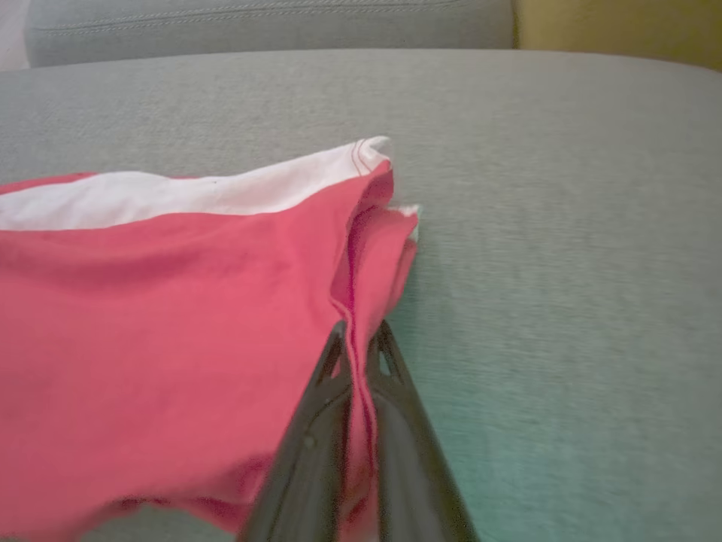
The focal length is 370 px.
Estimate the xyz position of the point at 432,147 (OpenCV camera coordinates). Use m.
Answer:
(0.039, -0.068, 0.213)

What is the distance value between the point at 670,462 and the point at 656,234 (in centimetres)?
10.5

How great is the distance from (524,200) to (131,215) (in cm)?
19.9

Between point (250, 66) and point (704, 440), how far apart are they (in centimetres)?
32.7

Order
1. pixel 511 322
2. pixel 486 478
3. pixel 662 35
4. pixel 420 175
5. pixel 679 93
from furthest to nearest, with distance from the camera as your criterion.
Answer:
pixel 662 35 > pixel 679 93 > pixel 420 175 > pixel 511 322 > pixel 486 478

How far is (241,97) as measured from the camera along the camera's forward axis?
0.814 feet

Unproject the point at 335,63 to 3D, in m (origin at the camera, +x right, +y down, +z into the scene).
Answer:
(-0.018, -0.144, 0.269)

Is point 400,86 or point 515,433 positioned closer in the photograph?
point 515,433

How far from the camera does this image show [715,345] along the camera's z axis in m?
0.150

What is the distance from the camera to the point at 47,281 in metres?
0.173

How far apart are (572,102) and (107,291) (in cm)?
28.3

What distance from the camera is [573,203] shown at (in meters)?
0.189

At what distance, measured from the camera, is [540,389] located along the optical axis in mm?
143

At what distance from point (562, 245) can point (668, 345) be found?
0.196 ft

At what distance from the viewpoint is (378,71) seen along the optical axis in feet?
0.856

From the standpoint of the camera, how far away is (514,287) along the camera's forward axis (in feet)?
0.541

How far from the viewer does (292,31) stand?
15.31 inches

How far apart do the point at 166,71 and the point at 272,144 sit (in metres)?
0.129

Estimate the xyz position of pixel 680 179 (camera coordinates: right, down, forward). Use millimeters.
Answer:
(169, -49, 198)

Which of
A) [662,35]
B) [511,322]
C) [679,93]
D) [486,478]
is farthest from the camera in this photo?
[662,35]

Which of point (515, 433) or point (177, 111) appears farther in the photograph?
point (177, 111)

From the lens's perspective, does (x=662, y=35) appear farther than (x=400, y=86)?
Yes

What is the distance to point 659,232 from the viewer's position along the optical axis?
17.9 centimetres
